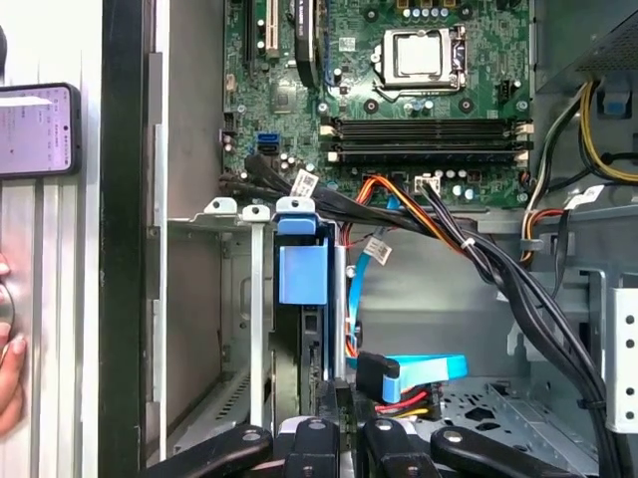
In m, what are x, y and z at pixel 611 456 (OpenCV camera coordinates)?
(0.138, 0.101, 0.184)

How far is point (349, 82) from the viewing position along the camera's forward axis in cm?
31.6

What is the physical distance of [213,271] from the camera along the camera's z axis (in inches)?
12.33

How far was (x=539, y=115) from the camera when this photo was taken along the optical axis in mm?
317

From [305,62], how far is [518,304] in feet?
0.646

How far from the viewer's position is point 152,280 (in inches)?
6.65

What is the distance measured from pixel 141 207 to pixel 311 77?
0.164 meters

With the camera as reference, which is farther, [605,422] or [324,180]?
[324,180]

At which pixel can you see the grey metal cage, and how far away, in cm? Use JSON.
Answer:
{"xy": [214, 300], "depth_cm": 31.5}

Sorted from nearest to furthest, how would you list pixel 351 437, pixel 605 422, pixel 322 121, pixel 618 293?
1. pixel 351 437
2. pixel 618 293
3. pixel 605 422
4. pixel 322 121

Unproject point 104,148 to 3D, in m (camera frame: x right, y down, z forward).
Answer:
(-0.091, -0.040, 0.165)

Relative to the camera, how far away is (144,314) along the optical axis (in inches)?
6.57

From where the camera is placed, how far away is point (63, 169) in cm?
33.5

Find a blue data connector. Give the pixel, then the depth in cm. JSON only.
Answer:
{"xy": [415, 372], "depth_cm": 14.6}

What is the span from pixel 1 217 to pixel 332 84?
317 mm

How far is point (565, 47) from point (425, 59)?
97 mm

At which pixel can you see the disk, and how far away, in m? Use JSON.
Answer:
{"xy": [302, 339], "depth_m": 0.182}

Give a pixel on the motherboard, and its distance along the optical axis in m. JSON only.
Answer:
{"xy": [398, 90], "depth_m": 0.313}

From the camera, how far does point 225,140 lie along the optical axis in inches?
12.28

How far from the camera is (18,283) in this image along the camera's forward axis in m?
0.351

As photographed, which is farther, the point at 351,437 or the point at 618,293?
the point at 618,293
